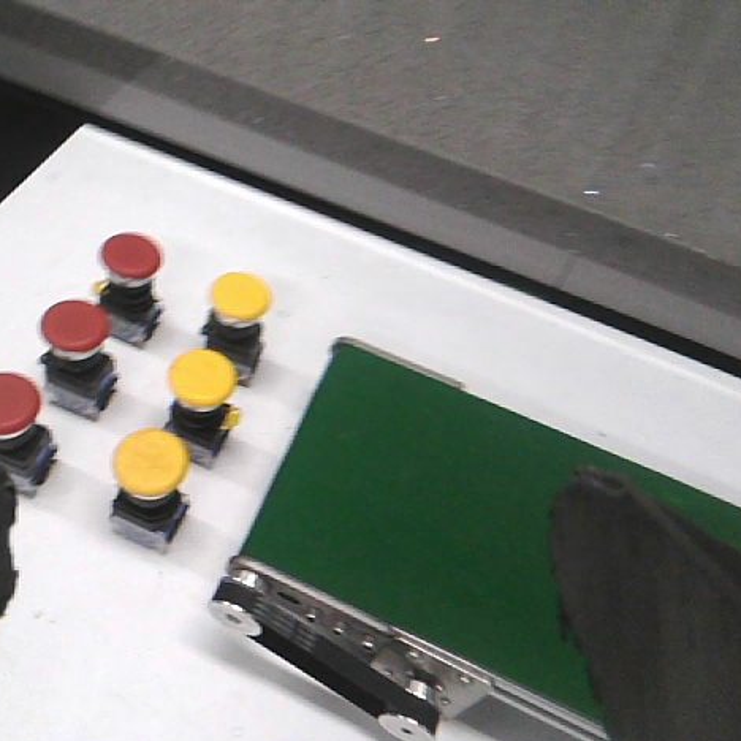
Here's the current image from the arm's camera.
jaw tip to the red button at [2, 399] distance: 13 in
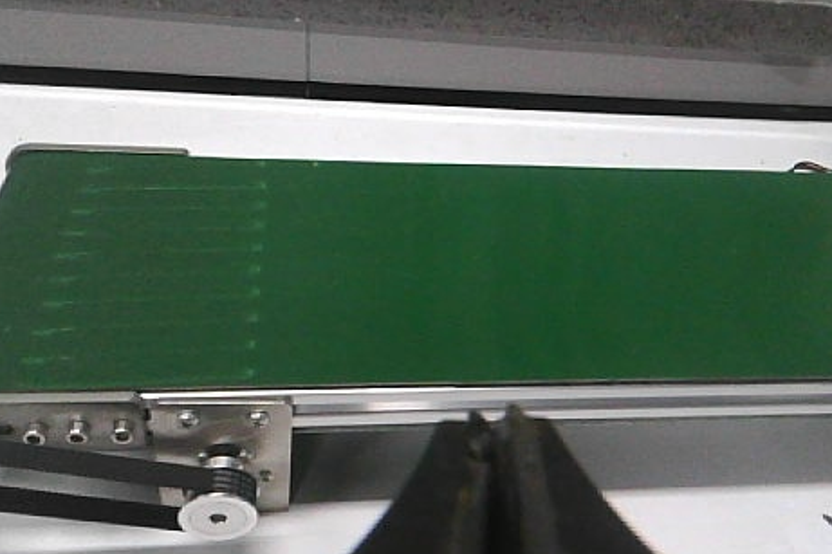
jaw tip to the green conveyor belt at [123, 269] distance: 12 in
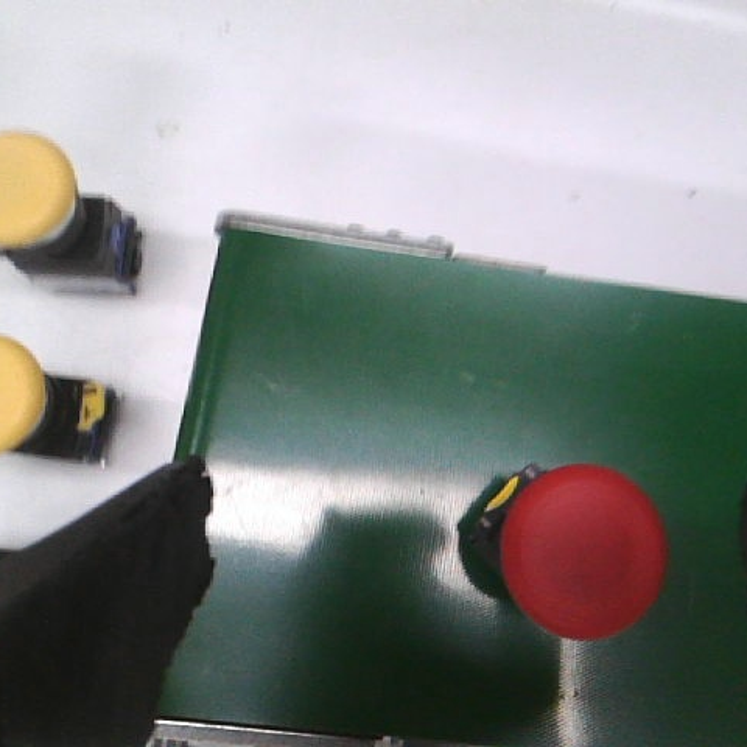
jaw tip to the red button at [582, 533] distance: 3 in
